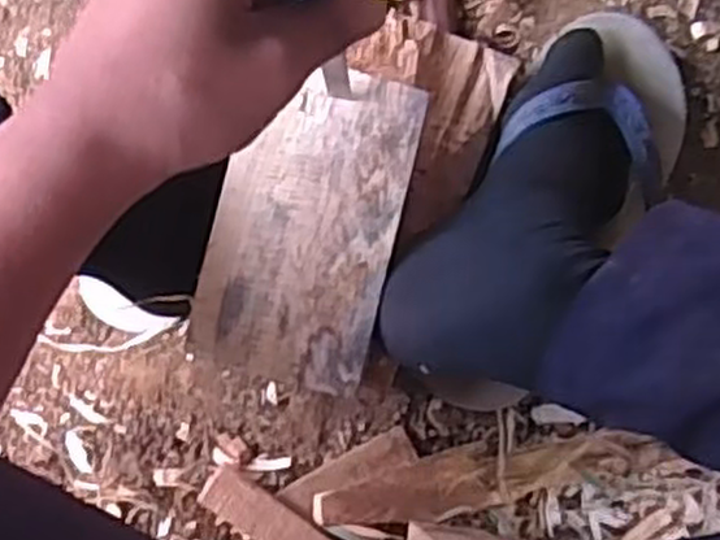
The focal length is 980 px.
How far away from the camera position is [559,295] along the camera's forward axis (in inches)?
17.77

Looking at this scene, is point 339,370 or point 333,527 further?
point 333,527

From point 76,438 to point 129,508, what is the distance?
54mm

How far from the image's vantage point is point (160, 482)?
23.41 inches

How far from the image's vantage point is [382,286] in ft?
1.61

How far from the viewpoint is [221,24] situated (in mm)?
284

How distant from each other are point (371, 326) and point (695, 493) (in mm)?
240

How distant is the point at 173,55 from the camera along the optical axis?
278 millimetres

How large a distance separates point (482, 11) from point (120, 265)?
276mm

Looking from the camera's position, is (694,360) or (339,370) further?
(339,370)

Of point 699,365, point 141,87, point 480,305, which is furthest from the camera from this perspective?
point 480,305

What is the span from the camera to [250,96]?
293 millimetres

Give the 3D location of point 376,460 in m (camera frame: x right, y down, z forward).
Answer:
(0.009, 0.113, 0.592)

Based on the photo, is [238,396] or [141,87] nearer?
[141,87]

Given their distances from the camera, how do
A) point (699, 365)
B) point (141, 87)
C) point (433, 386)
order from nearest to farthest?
1. point (141, 87)
2. point (699, 365)
3. point (433, 386)

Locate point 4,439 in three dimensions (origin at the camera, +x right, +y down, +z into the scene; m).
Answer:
(-0.218, 0.104, 0.598)

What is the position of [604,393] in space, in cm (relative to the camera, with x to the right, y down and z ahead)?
(10.6, 5.4, 43.5)

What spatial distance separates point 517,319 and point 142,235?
0.621 ft

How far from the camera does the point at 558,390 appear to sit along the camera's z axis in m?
0.45

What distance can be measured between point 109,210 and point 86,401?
0.35 meters

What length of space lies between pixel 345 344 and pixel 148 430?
0.17 m

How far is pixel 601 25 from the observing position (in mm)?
580

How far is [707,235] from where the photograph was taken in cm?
45.7
